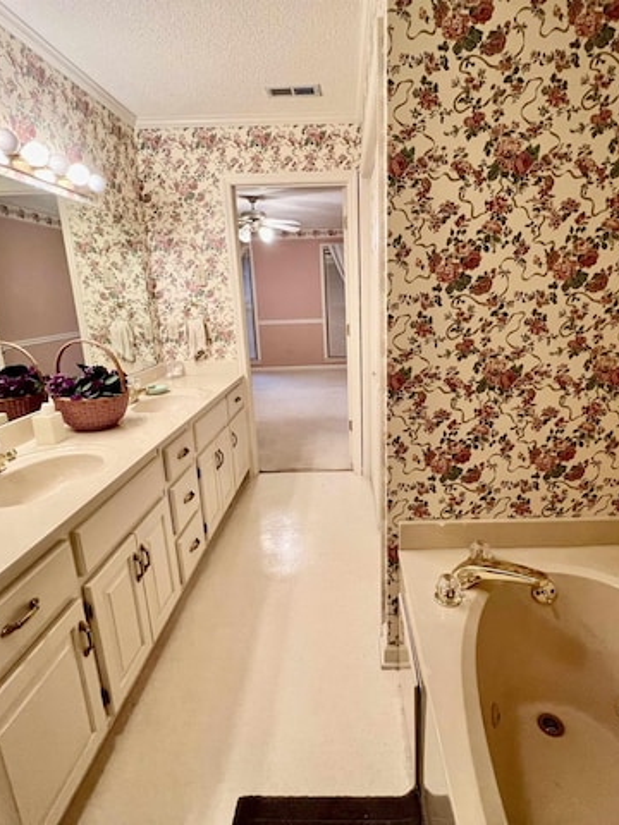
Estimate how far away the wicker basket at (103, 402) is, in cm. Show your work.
Edges: (89, 339), (89, 432)
Physical span ≈ 35.7 cm
Span in pixels = 432 − 339 = 93 px
Focal length ≈ 430 px
Depth = focal length × physical span ÷ span in pixels = 430 × 35.7 ÷ 93 = 165.1 cm
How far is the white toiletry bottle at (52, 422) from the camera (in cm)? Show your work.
Edges: (41, 404), (61, 441)
Physical span ≈ 15.4 cm
Span in pixels = √((61 − 41)² + (441 − 404)²) = 42 px
Depth = focal length × physical span ÷ span in pixels = 430 × 15.4 ÷ 42 = 157.7 cm
